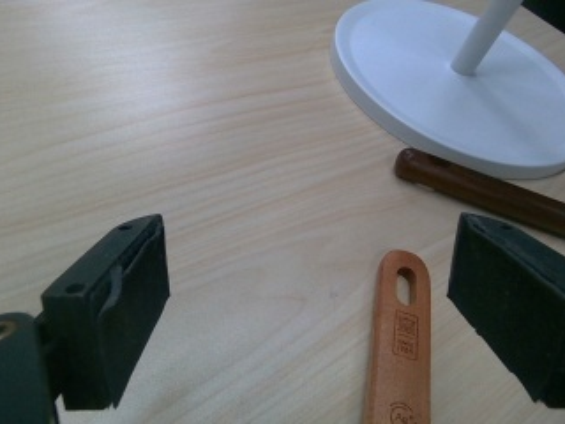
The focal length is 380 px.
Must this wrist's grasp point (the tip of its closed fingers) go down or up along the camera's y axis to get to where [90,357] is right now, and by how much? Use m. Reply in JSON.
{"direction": "down", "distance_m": 0.017}

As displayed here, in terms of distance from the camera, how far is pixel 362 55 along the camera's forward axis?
0.29 meters

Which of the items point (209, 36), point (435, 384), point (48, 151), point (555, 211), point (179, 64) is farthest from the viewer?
point (209, 36)

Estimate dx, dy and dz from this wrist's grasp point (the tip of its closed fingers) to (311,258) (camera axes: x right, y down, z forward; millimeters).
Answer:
(8, 15, 75)

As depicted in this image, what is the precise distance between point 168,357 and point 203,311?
0.075 ft

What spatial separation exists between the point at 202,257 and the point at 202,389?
57 mm

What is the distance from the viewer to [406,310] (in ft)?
0.57

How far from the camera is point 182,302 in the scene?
16.3 centimetres

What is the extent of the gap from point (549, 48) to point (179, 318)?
1.449 feet

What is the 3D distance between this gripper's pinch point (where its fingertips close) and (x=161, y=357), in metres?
0.08

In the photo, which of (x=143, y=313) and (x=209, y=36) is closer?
(x=143, y=313)

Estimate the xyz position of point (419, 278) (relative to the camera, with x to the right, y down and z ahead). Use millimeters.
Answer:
(66, 32, 185)

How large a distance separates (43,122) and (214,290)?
5.26 inches

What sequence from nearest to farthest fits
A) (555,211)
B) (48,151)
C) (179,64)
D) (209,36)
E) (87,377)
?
(87,377) < (48,151) < (555,211) < (179,64) < (209,36)

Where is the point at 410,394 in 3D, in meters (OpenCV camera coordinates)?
(0.050, 0.072, 0.152)

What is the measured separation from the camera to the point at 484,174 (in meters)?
0.25

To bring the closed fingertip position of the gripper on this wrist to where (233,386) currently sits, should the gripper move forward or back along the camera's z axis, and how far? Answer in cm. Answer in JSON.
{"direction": "forward", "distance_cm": 3.4}

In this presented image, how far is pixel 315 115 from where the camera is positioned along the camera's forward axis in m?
0.25

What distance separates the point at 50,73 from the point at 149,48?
6.5cm

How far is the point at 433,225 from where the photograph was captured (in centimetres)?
21.8

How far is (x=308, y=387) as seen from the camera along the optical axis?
0.503ft

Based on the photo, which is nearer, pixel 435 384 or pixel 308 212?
pixel 435 384

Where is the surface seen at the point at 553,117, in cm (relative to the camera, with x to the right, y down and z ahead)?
(20.5, -7.1, 29.3)

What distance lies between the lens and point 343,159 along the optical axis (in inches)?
9.17

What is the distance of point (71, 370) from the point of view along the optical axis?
0.213 ft

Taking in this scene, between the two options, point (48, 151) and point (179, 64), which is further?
point (179, 64)

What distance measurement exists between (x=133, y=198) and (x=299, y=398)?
0.12m
